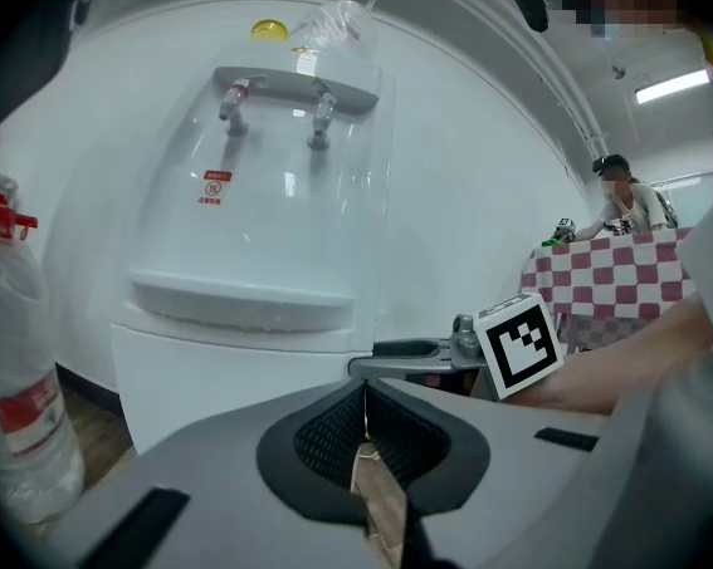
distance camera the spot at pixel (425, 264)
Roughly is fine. Close to 22 in.
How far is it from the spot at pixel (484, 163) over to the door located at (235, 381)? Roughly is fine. That's roughly 43 in.
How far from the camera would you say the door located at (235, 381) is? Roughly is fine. Somewhere near 6 in.
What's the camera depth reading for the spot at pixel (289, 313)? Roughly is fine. 6 in from the camera.
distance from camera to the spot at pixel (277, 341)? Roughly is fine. 6 in.
